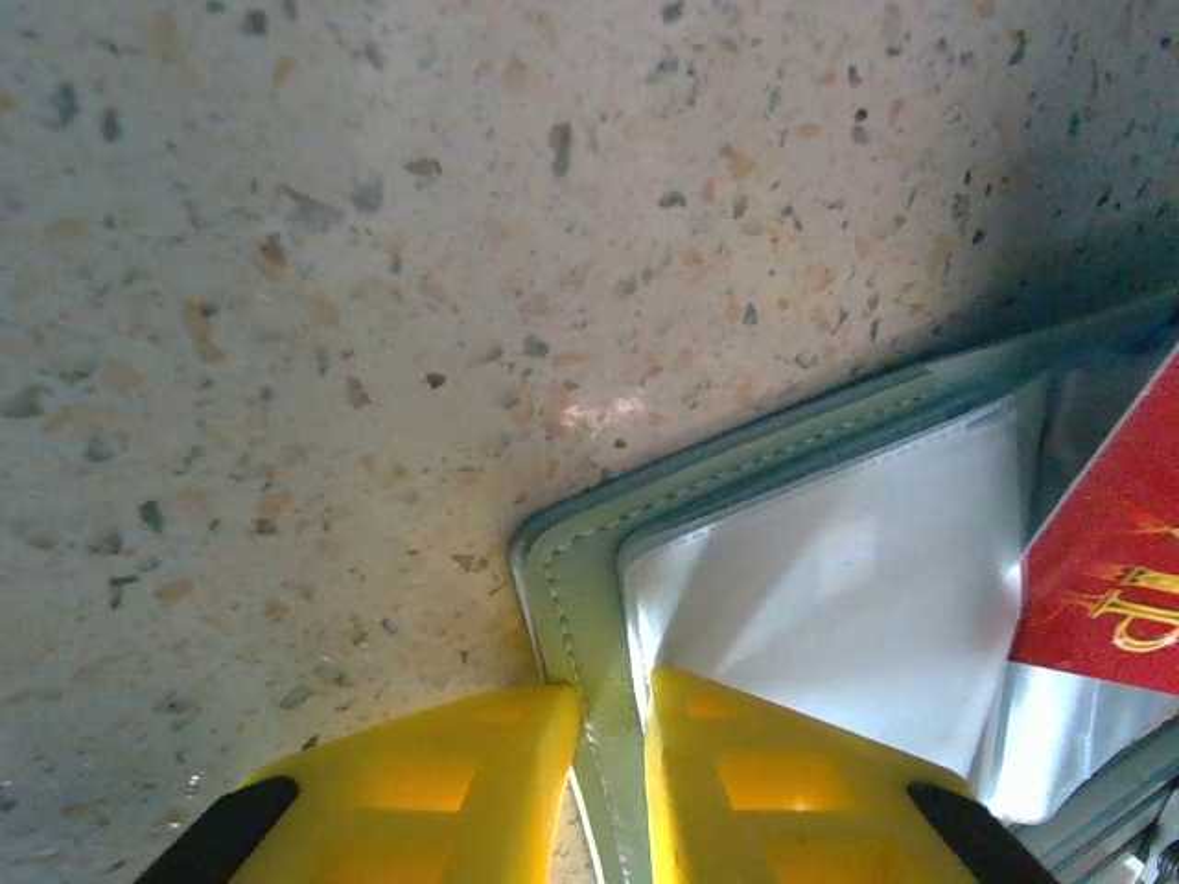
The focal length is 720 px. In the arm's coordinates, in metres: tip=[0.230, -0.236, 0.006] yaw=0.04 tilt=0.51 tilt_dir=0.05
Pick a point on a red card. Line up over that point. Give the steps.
Red card: pixel (1106, 581)
Where the gripper would land: (599, 704)
Error right in the picture: about 0.066 m
Error up in the picture: about 0.010 m
Picture right, in the arm's axes = (cos(yaw), sin(yaw)) = (cos(0.04), sin(0.04)) = (0.999, 0.040)
Picture up, in the arm's axes = (-sin(yaw), cos(yaw)) = (-0.040, 0.999)
Move = error right * picture right + error up * picture up = 0.066 * (0.999, 0.040) + 0.010 * (-0.040, 0.999) = (0.066, 0.013) m
New position = tip + move = (0.230, -0.236) + (0.066, 0.013) = (0.296, -0.223) m
Distance to move = sqrt(0.066^2 + 0.013^2) = 0.067 m
Lined up before the move (within 0.02 m)? 0.067 >= 0.02, so no
